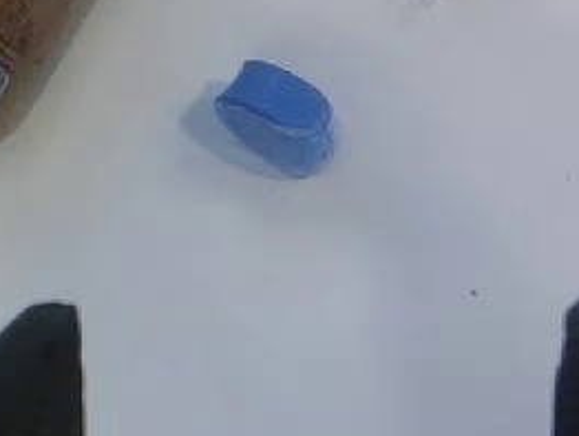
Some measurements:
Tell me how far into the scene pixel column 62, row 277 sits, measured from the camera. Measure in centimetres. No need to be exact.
35 cm.
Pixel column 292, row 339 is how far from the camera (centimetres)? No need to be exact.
35 cm.
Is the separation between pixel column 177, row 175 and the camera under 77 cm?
Yes.
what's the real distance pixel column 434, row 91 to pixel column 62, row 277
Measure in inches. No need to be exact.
5 in.
